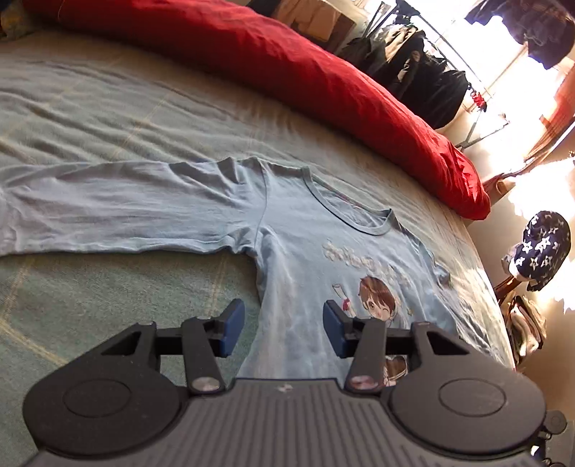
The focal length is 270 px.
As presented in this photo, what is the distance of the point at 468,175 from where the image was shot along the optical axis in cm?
89.8

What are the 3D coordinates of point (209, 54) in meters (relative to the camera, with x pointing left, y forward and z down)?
(0.166, 0.468, -0.414)

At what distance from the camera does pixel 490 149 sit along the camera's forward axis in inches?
70.47

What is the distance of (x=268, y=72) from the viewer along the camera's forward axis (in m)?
0.516

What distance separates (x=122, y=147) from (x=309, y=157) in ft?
1.083

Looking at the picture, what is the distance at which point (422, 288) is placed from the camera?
0.402 m

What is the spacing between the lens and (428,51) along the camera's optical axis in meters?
1.622

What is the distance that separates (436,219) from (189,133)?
0.698m

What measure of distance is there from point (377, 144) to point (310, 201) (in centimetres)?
41.6

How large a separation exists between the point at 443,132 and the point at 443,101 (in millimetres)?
1186

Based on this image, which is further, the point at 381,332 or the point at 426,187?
the point at 426,187

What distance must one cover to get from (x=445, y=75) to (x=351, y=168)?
1767 mm

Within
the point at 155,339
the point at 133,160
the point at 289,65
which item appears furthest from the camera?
the point at 289,65

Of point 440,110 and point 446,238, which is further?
point 440,110

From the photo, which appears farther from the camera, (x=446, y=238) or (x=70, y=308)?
(x=446, y=238)

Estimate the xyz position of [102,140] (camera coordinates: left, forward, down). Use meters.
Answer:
(0.218, 0.249, -0.122)

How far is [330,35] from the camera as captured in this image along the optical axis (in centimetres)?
128.5

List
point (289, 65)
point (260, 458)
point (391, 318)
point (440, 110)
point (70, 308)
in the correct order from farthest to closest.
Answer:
1. point (440, 110)
2. point (289, 65)
3. point (391, 318)
4. point (70, 308)
5. point (260, 458)

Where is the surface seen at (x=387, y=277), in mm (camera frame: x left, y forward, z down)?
(-149, 367, 51)

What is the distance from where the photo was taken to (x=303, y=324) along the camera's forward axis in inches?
9.80

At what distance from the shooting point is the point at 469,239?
2.807 feet

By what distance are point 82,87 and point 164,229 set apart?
1.039 ft

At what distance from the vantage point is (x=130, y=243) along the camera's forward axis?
19.9 cm
